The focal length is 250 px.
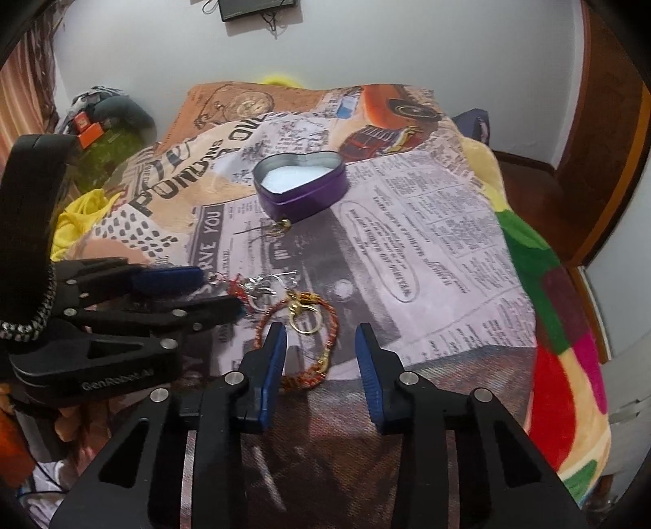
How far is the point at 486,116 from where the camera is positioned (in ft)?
3.02

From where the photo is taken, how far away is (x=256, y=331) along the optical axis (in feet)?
0.49

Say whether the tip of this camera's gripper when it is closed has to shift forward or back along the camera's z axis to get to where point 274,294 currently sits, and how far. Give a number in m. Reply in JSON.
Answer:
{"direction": "forward", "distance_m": 0.044}

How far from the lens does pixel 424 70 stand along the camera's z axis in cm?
95.8

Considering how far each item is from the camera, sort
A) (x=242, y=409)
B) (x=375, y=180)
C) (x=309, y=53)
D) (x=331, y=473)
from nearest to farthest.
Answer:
(x=242, y=409), (x=331, y=473), (x=375, y=180), (x=309, y=53)

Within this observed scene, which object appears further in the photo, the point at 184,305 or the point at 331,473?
the point at 184,305

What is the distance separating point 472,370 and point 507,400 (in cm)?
3.2

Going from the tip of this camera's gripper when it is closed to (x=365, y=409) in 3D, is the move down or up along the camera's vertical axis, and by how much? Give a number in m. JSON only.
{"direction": "down", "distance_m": 0.034}

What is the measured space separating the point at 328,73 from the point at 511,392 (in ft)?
4.84

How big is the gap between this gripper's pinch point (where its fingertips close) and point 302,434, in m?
0.05

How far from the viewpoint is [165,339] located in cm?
9.2

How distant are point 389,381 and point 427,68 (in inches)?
60.66

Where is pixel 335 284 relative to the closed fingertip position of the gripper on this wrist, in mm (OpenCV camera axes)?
(11, -26, 42)

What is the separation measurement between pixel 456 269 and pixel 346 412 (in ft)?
0.41

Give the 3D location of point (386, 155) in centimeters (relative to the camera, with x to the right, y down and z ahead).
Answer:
(9.0, -14.9, 29.7)

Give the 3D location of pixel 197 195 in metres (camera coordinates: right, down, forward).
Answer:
(-0.145, -0.090, 0.273)

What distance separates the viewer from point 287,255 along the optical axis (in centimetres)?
19.9

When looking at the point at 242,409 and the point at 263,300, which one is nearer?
the point at 242,409

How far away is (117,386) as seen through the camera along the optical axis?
2.62 inches

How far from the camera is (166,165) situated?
347 millimetres

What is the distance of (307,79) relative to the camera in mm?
1090

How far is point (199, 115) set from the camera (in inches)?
20.54

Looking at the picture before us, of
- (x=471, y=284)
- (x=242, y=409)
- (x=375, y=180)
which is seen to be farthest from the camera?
(x=375, y=180)

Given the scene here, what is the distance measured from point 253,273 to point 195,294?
0.05 metres

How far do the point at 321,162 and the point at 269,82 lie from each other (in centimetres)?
128.2

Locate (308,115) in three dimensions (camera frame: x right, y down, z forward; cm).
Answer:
(-1.8, -30.7, 43.7)

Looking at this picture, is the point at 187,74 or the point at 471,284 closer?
the point at 471,284
